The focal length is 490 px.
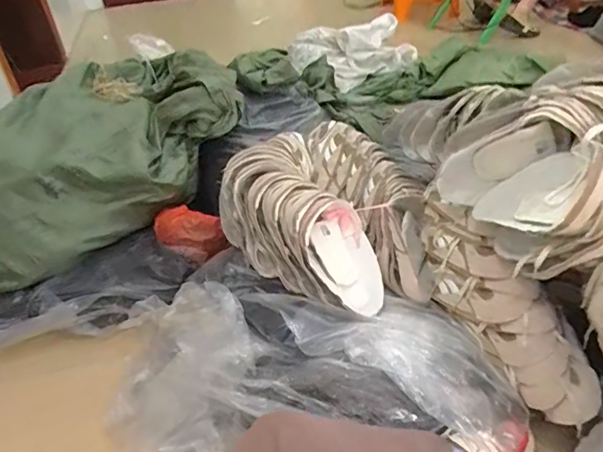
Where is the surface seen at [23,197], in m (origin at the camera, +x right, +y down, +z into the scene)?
(-0.648, -0.066, 1.136)

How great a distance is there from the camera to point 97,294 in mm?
1157

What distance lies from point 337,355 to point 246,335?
15.2 cm

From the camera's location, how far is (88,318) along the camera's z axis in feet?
3.726

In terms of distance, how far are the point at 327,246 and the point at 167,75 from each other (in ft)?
2.792

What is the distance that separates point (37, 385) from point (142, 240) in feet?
1.260

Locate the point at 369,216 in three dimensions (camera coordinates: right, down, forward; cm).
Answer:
(13.9, -1.9, 99.3)

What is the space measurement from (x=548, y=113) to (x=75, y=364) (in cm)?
104.9

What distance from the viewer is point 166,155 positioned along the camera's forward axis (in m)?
1.253

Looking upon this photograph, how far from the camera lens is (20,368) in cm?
104.6

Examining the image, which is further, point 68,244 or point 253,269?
point 68,244

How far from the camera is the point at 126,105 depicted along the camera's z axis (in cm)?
133.7

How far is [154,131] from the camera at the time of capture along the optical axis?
1232 mm

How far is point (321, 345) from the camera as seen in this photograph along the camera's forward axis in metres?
0.807

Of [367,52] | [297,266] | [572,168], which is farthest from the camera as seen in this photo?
[367,52]

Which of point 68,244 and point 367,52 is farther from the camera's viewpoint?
point 367,52

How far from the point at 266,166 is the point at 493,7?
2.192m

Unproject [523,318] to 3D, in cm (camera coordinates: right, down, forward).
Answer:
(34.8, 14.5, 76.4)

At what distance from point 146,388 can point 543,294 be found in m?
0.715

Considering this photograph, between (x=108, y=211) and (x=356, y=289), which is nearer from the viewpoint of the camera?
(x=356, y=289)

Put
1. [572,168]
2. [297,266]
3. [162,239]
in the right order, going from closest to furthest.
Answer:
[572,168] < [297,266] < [162,239]

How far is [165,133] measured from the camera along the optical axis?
1.250 meters

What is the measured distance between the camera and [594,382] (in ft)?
2.491
